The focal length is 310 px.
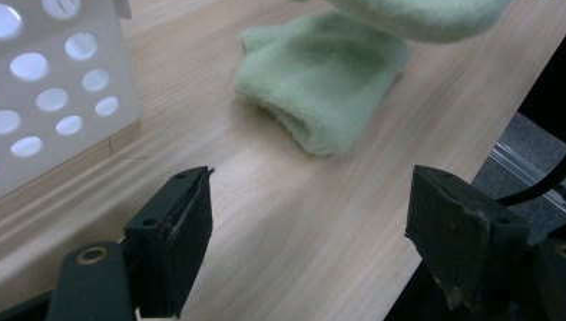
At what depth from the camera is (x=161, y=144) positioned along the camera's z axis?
146 millimetres

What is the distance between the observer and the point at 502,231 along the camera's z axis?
63 mm

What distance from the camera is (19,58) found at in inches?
3.39

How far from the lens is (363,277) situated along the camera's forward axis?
0.441ft

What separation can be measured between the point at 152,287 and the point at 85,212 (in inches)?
3.05

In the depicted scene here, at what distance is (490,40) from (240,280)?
0.266 meters

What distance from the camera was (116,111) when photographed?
0.130 m

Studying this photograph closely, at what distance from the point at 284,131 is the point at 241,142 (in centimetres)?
2.4

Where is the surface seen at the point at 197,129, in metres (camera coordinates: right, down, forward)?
(-0.042, -0.015, 0.154)

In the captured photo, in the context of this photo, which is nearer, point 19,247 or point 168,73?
point 19,247

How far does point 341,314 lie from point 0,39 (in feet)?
0.463

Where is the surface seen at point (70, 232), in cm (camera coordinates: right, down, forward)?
(-8.2, 2.8, 12.0)

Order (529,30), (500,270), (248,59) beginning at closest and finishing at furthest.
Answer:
(500,270) < (248,59) < (529,30)

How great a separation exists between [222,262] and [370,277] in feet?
0.210

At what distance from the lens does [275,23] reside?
205mm

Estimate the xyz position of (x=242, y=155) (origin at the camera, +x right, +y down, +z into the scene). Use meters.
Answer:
(-0.019, -0.002, 0.152)

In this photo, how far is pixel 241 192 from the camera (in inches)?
5.61

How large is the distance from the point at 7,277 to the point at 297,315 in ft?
0.344

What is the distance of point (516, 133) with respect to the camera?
1.123 meters

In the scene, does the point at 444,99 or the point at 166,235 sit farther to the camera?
the point at 444,99

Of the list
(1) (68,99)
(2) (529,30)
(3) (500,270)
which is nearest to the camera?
(3) (500,270)

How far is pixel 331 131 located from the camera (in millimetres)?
140

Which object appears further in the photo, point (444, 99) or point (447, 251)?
point (444, 99)
